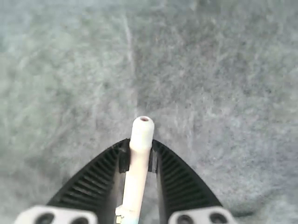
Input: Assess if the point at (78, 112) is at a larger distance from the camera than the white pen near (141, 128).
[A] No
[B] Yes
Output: B
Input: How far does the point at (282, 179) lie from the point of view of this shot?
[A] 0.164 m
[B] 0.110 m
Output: A
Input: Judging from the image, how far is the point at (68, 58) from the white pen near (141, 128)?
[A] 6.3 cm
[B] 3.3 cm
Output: A
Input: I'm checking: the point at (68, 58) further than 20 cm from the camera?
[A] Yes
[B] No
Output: B
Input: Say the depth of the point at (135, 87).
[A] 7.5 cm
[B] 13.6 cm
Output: B
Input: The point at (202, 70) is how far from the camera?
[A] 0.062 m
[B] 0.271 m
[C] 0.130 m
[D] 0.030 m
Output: C
